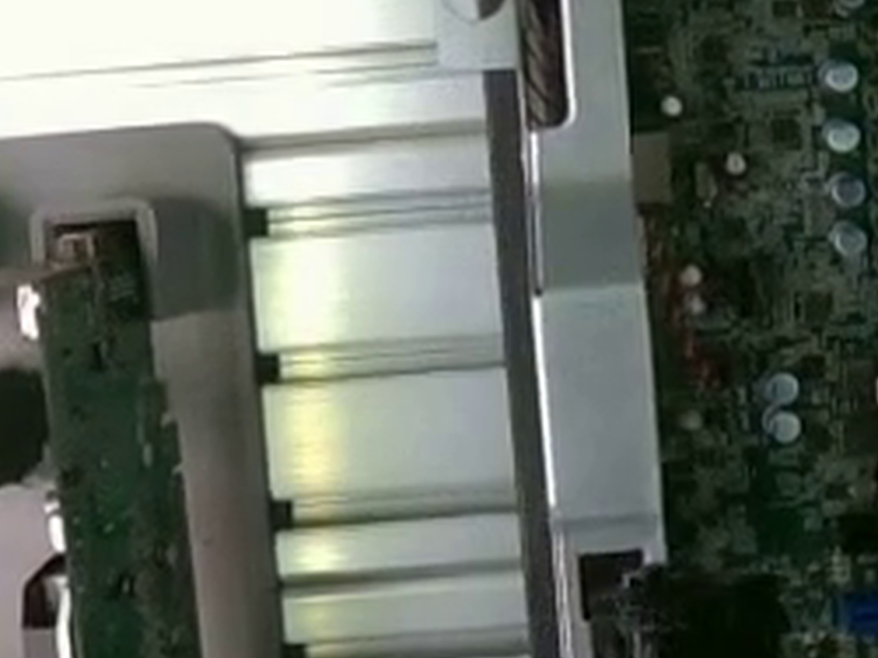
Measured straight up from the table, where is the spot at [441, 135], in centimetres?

0.0 cm

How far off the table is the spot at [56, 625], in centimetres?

7.7 cm

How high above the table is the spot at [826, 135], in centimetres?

2.3 cm

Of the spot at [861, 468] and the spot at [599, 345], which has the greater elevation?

the spot at [599, 345]

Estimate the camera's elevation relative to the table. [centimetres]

36.9 cm

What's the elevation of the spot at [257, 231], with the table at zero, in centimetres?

0.0 cm

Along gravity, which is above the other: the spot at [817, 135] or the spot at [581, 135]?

the spot at [581, 135]

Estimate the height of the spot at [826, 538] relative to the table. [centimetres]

1.7 cm

